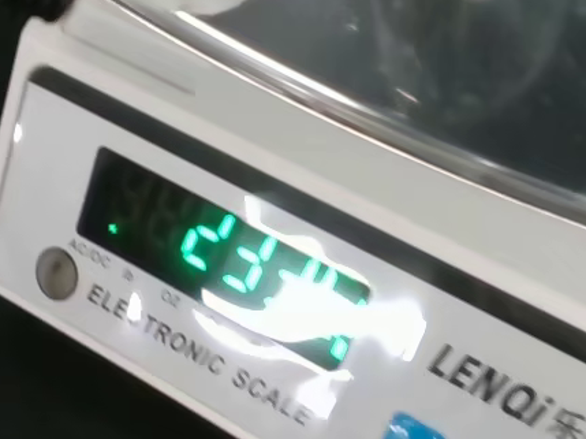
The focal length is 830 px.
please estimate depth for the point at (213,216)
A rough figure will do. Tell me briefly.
8 in from the camera.
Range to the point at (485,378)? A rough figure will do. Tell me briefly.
About 7 in from the camera.
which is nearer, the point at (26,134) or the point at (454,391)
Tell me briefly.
The point at (454,391) is closer to the camera.
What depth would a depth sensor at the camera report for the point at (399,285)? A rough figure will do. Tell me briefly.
About 7 in from the camera.
